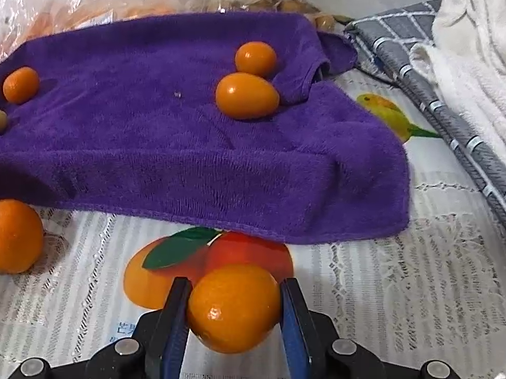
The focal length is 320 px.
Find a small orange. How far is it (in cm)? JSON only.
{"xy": [233, 310], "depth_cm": 9.6}
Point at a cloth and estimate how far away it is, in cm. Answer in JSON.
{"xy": [124, 129], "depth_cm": 21.3}
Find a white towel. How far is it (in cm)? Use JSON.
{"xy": [471, 73], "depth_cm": 16.9}
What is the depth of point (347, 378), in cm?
6.5
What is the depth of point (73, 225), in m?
0.170
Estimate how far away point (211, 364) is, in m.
0.124
